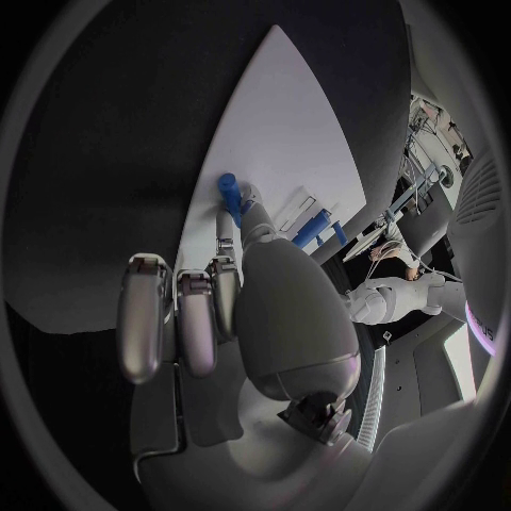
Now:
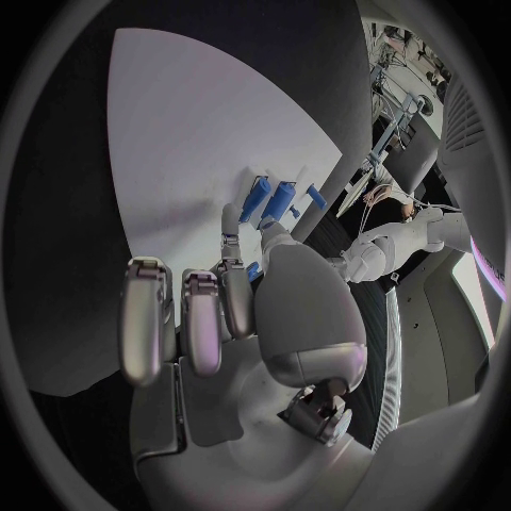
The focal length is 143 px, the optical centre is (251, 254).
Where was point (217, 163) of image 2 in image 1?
[286, 172]
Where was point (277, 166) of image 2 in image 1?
[322, 193]
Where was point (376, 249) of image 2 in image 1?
[379, 296]
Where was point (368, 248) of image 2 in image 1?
[373, 294]
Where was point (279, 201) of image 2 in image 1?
[316, 225]
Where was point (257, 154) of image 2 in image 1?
[312, 179]
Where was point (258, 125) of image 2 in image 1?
[321, 156]
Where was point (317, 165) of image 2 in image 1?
[346, 206]
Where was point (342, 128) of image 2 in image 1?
[372, 180]
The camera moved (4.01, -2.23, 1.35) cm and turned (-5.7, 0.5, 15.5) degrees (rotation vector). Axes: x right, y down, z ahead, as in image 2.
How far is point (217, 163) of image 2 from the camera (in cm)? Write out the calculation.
Match in image 1: (286, 172)
Lens distortion: too large to triangulate
Estimated depth ≈ 10.5 cm
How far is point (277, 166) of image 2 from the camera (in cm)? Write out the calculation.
Match in image 1: (322, 193)
Lens distortion: too large to triangulate
Estimated depth ≈ 15.8 cm
